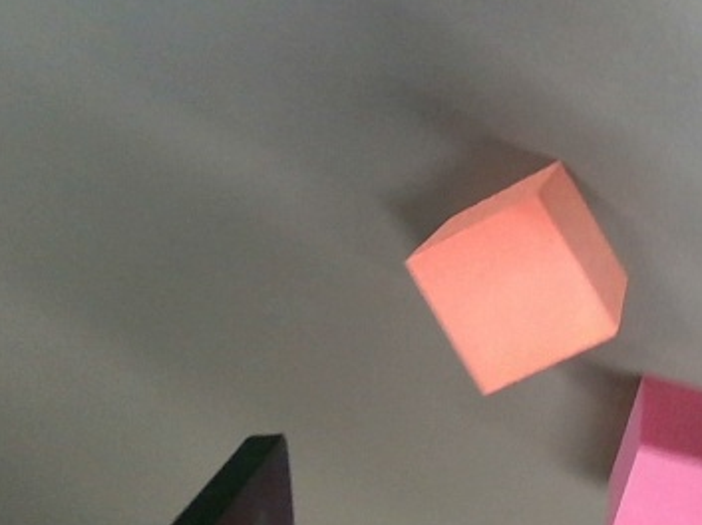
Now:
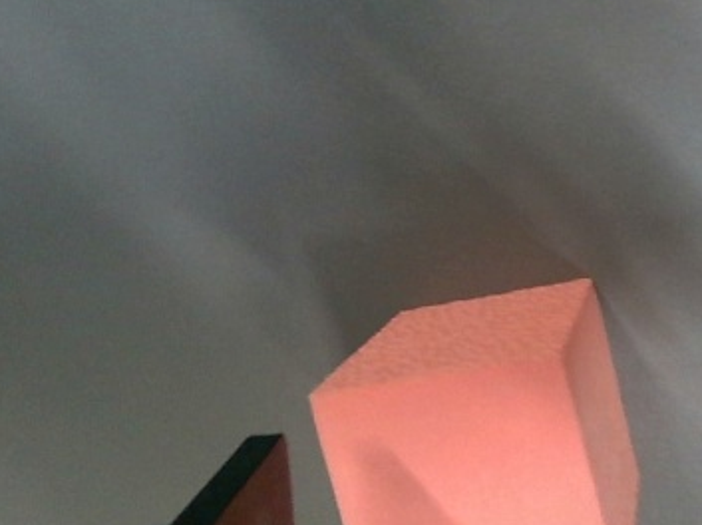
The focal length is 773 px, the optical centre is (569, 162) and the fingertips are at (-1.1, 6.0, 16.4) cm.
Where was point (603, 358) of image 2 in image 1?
[579, 205]
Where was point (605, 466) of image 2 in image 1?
[587, 257]
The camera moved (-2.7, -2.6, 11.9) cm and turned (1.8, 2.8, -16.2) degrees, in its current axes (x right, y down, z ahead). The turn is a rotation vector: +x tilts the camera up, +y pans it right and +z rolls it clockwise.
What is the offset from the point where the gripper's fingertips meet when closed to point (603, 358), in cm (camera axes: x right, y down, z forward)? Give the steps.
Match in image 1: (579, 205)
Lens distortion: small
Corrected for the turn = (579, 205) rotated by (-1.8, -2.8, 16.2) degrees = (526, 225)
Parallax in y = 225 - 358 = -133 px
Pixels from centre = 225 - 162 = 63 px
Depth = (focal length * move down - pixels from centre * move ahead) / parallax = (773 * (-2.6) - 63 * 11.9) / (-133) = (-2009.8 - 749.7) / (-133) = -2759.5 / (-133) = 20.7 cm
Right of the camera = (x - centre x) * depth / focal length = (603 - 569) * 20.7 / 773 = 0.9 cm
Down from the camera = (y - centre y) * depth / focal length = (358 - 162) * 20.7 / 773 = 5.2 cm
Offset = (right, down, depth) - fingertips = (0.9, 5.2, 20.7) - (-1.1, 6.0, 16.4) = (2.0, -0.8, 4.3) cm
If I closed now, would that point be between the fingertips? no
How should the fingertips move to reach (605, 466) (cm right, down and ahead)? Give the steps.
Match in image 1: (587, 257)
Lens distortion: small
Corrected for the turn = (587, 257) rotated by (-1.8, -2.8, 16.2) degrees = (519, 277)
Parallax in y = 277 - 466 = -189 px
Pixels from centre = 277 - 162 = 115 px
Depth = (focal length * move down - pixels from centre * move ahead) / parallax = (773 * (-2.6) - 115 * 11.9) / (-189) = (-2009.8 - 1368.5) / (-189) = -3378.3 / (-189) = 17.9 cm
Right of the camera = (x - centre x) * depth / focal length = (605 - 569) * 17.9 / 773 = 0.8 cm
Down from the camera = (y - centre y) * depth / focal length = (466 - 162) * 17.9 / 773 = 7.0 cm
Offset = (right, down, depth) - fingertips = (0.8, 7.0, 17.9) - (-1.1, 6.0, 16.4) = (1.9, 1.0, 1.5) cm
If I closed now, would that point be between the fingertips? maybe
